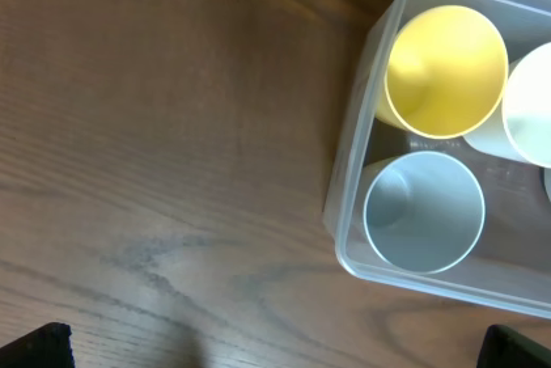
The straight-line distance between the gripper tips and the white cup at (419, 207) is 25.8 cm.
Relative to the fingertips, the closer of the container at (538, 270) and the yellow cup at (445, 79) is the yellow cup.
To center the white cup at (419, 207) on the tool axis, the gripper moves 11.4 cm to the right and 7.8 cm down.
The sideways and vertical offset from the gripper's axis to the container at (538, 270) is 23.2 cm to the right and 14.5 cm down.
